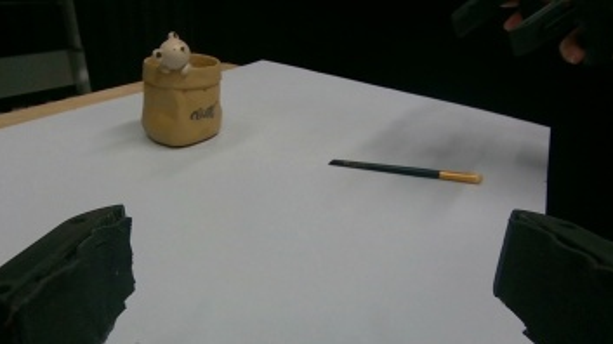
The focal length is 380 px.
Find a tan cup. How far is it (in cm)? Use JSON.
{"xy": [181, 106], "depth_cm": 36.7}
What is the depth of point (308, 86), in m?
0.624
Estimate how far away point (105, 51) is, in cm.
183.0
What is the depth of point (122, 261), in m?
0.085
